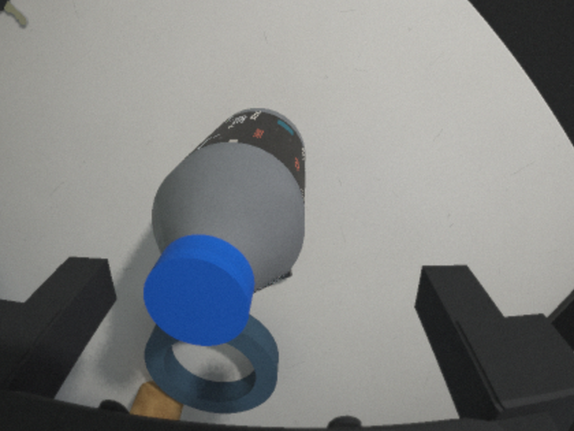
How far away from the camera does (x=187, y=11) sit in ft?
0.685

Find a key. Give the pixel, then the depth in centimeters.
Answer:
[4, 3], 19.9 centimeters

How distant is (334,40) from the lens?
213 millimetres

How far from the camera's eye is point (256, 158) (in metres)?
0.135

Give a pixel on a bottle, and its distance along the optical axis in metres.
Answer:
(235,212), 0.119 metres

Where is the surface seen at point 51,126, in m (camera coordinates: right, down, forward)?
(-0.169, -0.063, 0.240)

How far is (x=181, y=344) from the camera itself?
0.312 meters

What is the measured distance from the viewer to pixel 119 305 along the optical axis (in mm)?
299

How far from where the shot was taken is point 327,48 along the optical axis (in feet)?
0.706

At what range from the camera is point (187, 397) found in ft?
1.008

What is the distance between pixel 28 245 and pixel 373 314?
0.292 metres

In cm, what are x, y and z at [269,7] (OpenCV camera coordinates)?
(-1.1, -12.1, 20.7)

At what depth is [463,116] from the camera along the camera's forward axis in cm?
22.6

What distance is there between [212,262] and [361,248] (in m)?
0.185
